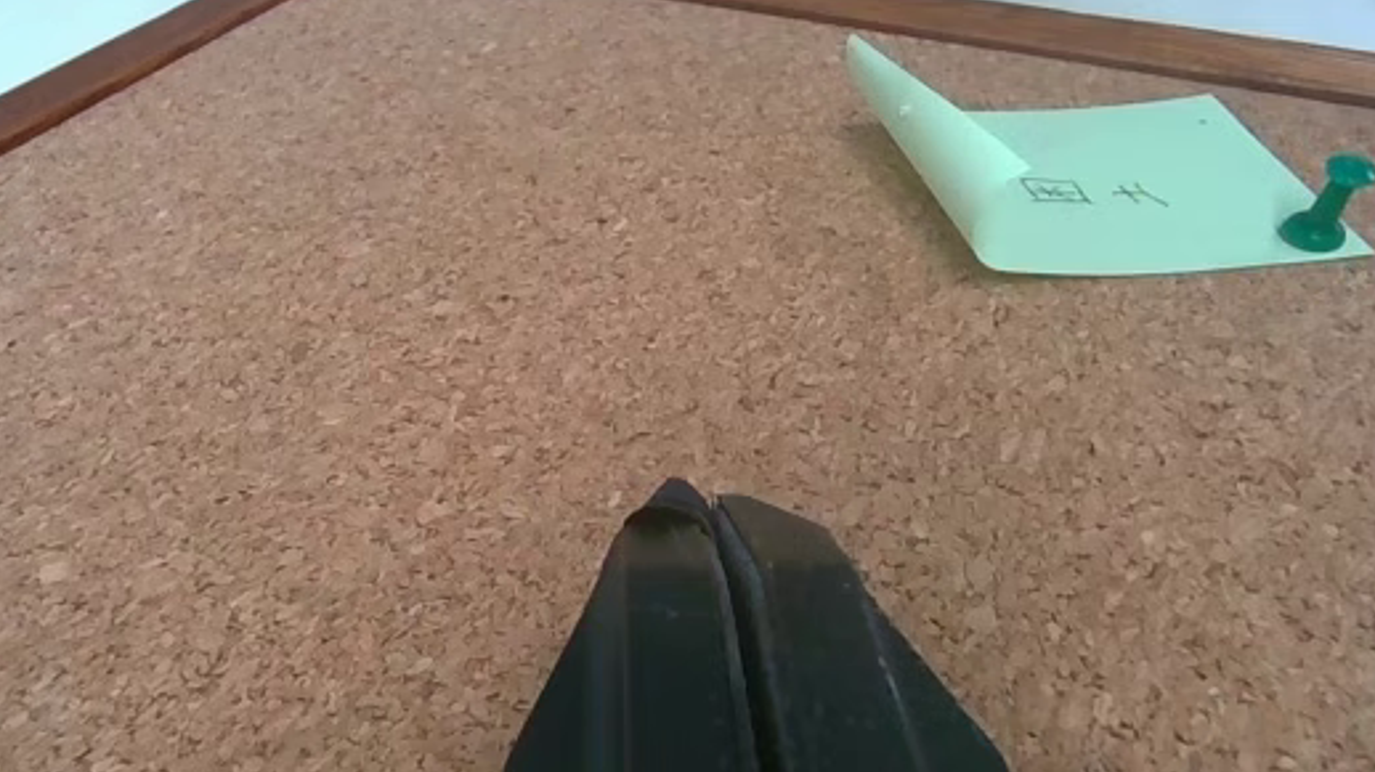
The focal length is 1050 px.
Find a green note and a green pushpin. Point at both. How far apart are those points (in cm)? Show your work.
Green note: at (1158, 187), depth ~ 16.6 cm
Green pushpin: at (1309, 232), depth ~ 15.3 cm
Offset in the image plane ~ 1.9 cm
Depth offset = 16.6 - 15.3 = 1.3 cm
Distance = sqrt(offset in the image plane**2 + depth offset**2) = sqrt(1.9**2 + 1.3**2) = 2.3 cm
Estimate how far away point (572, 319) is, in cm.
14.9
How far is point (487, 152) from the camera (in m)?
0.187
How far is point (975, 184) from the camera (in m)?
0.160
